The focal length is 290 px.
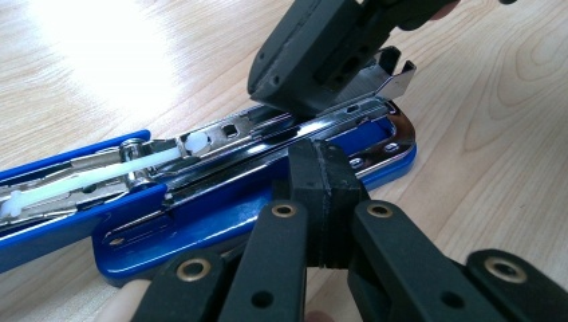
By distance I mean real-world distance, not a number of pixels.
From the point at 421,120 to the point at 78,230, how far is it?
151mm

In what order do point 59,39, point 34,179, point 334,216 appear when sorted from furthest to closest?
point 59,39, point 34,179, point 334,216

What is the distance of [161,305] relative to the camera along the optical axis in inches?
1.41

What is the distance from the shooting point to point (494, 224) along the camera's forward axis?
0.117 m

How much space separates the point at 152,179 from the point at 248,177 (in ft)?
0.104

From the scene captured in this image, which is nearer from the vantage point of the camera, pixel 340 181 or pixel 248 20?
pixel 340 181

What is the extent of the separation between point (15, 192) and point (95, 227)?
23mm

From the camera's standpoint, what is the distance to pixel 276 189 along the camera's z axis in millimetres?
82

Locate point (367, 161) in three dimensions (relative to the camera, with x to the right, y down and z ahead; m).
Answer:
(0.033, 0.000, 0.113)

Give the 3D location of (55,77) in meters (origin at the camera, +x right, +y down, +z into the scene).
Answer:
(-0.124, -0.046, 0.157)

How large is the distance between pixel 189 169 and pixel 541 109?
0.184 m

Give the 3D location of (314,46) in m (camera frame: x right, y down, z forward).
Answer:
(0.008, -0.030, 0.076)

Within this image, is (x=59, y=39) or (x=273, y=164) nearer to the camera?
(x=273, y=164)

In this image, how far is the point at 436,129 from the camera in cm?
14.5

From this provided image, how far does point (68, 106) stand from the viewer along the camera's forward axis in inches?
5.71

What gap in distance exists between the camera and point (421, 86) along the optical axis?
163 mm

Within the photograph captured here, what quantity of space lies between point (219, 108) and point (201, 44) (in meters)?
0.055

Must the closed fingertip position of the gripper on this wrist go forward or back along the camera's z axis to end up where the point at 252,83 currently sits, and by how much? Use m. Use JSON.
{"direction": "back", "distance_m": 0.018}

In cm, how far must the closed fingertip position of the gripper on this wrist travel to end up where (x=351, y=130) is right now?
2.3

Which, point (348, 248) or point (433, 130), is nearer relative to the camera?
point (348, 248)

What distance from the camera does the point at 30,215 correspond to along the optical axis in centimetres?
7.9

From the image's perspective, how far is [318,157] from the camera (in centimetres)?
7.7

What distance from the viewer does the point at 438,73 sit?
6.72 inches

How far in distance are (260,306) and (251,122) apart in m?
0.074

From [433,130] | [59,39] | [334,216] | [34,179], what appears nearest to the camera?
[334,216]

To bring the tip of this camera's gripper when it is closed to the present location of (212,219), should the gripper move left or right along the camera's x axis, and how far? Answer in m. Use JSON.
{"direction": "left", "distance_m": 0.035}

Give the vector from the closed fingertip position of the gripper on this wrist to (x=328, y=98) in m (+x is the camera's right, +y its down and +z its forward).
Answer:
(0.004, -0.021, -0.021)
